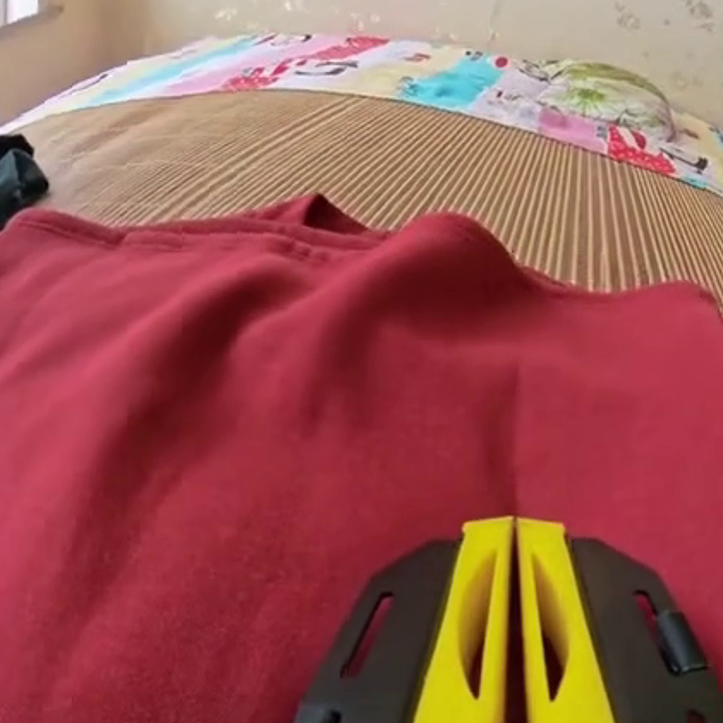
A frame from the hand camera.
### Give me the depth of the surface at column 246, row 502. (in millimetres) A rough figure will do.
159 millimeters

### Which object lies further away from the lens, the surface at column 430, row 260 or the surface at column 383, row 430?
the surface at column 430, row 260

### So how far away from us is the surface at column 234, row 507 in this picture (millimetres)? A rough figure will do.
158 millimeters

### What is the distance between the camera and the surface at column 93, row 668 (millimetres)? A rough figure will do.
112 millimeters

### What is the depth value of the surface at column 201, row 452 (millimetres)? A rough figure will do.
179 millimeters

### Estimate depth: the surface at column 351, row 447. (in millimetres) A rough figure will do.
179 millimeters

